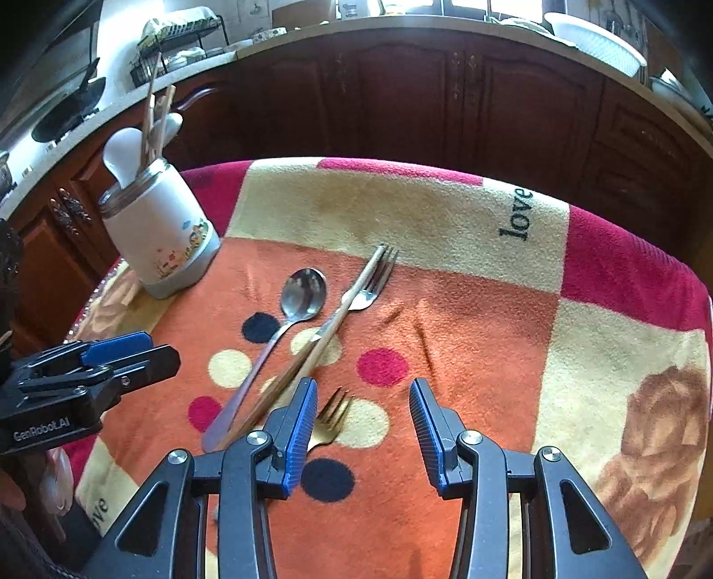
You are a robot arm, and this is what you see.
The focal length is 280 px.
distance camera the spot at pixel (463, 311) 7.7 inches from the camera.
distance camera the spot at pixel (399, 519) 5.0 inches from the camera.
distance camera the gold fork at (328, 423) 6.5 inches from the camera.
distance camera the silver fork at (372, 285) 8.5 inches from the camera.
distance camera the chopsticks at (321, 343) 7.4 inches from the camera.
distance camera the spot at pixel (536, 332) 7.0 inches from the camera.
